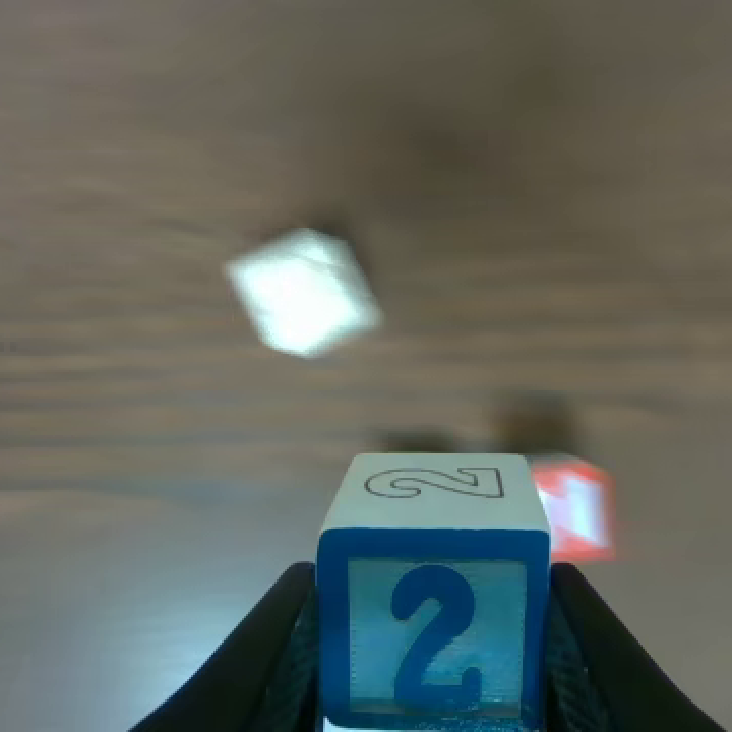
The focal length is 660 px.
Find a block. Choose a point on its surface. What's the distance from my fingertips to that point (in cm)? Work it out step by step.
Where the fingertips would meet: at (420, 601), depth ≈ 9.5 cm
Block: at (436, 539), depth ≈ 8.1 cm
Ahead = object depth − fingertip depth = 8.1 − 9.5 = -1.4 cm
Right of the fingertips ≈ 0.2 cm
Down from the fingertips ≈ -1.2 cm
Total distance = √(ahead² + right² + down²) = √((-1.4)² + 0.2² + (-1.2)²) = 1.9 cm
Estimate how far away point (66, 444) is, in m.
0.233
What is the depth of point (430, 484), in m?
0.097
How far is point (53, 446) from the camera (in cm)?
23.2
